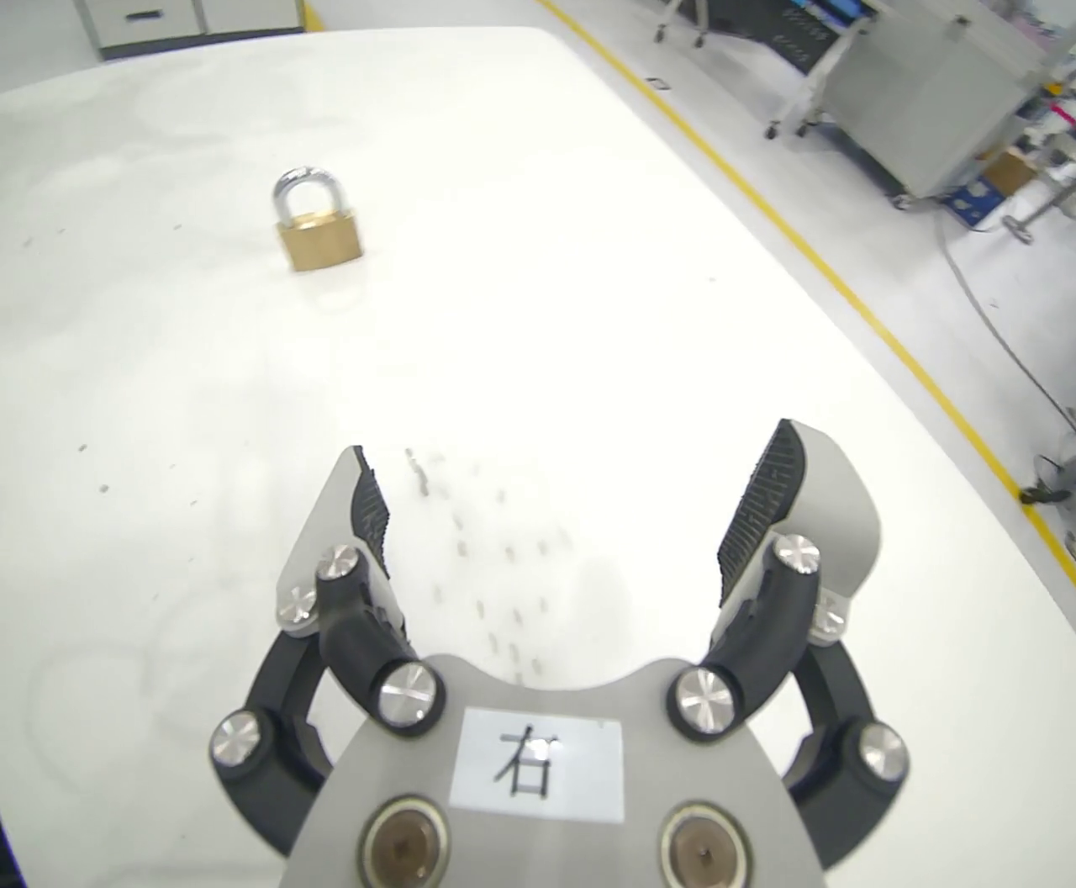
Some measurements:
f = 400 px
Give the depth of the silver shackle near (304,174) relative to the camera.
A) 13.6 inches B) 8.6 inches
B
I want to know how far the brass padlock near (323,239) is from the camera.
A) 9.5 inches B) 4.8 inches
A
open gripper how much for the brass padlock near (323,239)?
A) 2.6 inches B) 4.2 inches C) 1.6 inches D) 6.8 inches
C
